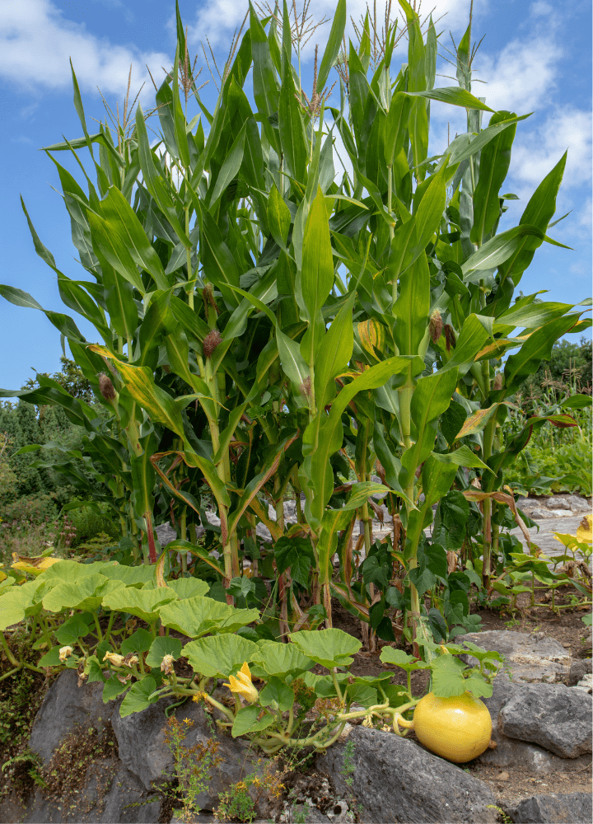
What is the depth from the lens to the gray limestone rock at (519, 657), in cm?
186.2
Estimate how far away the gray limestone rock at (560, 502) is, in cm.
499.6
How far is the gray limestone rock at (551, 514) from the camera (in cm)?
465.6
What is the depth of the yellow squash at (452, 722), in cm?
135.1
